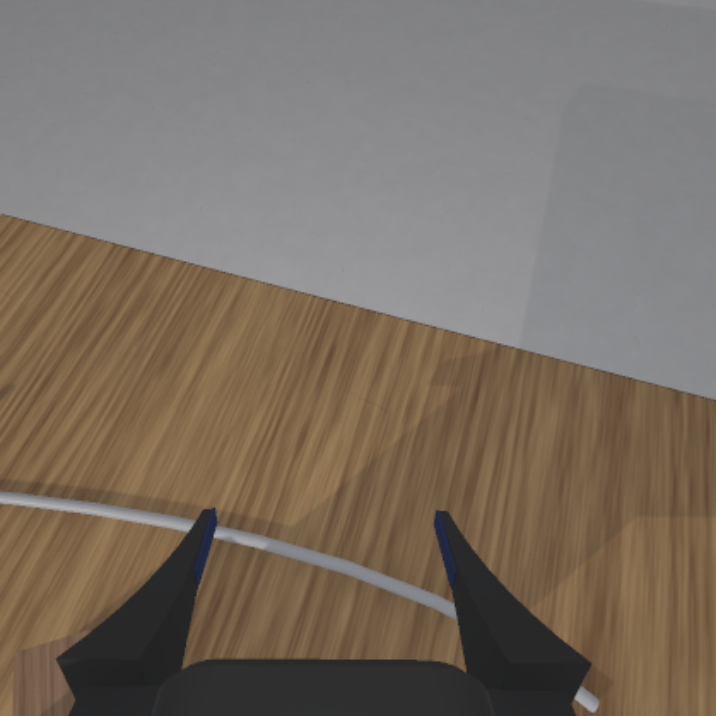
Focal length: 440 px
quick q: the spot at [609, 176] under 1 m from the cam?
No
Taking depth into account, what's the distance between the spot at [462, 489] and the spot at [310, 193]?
1.27 m
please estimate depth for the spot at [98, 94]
1.53 m
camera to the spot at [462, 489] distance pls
0.17 m
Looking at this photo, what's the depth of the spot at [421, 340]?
0.20 m
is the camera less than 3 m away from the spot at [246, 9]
Yes
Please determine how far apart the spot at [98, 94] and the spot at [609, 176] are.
1.69 m
